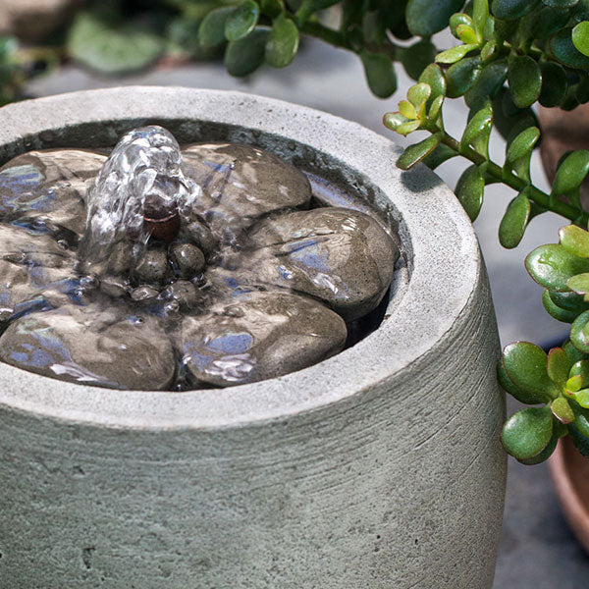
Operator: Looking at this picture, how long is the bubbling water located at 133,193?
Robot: Estimated 10 cm.
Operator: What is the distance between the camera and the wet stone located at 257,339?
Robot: The depth is 87 cm.
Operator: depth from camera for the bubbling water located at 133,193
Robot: I'd say 94 cm.
